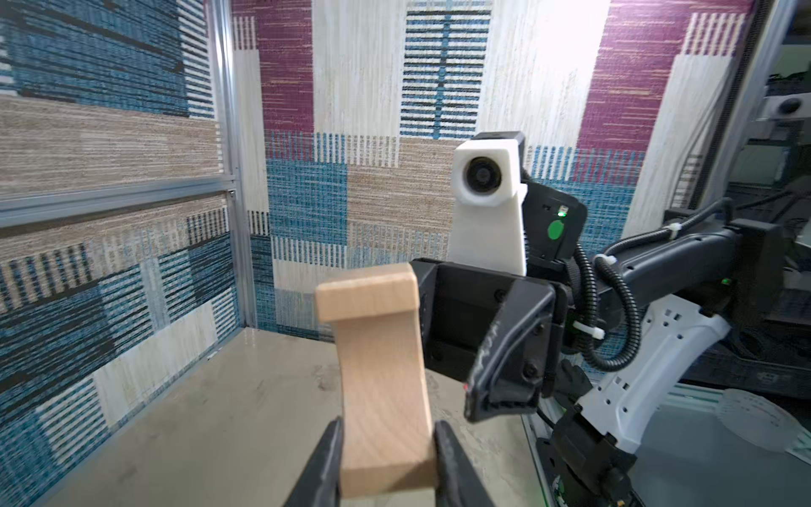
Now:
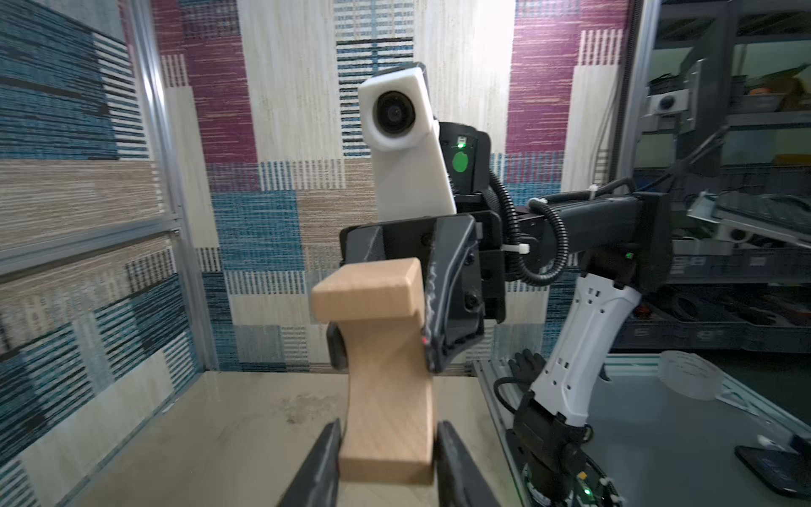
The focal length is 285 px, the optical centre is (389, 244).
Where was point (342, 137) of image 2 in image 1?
[401, 114]
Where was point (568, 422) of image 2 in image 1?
[618, 446]
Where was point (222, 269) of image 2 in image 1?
[270, 234]
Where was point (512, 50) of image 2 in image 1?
[603, 32]
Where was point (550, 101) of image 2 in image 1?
[639, 94]
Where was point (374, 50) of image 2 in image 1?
[446, 22]
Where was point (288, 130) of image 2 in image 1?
[347, 102]
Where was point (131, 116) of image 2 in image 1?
[202, 75]
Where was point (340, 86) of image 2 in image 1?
[405, 60]
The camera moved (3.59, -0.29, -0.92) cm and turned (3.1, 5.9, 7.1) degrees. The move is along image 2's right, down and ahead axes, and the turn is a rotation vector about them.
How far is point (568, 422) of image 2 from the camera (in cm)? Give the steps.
Match in image 1: (618, 446)
Lens distortion: small, but non-square pixels can throw off triangulation
Estimated depth ≈ 37.7 cm
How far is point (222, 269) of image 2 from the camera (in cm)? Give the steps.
Match in image 1: (270, 234)
Lens distortion: small
Corrected for the turn = (270, 234) rotated by (-3.1, -5.9, -7.1) degrees = (234, 267)
Parallax in x = 234 − 222 = 12 px
Pixels from centre = 234 − 389 = -155 px
Depth = (focal length × move right − pixels from centre × move ahead) / parallax = (285 × 3.59 − (-155) × (-0.92)) / 12 = (1023.15 − 142.6) / 12 = 880.55 / 12 = 73.4 cm
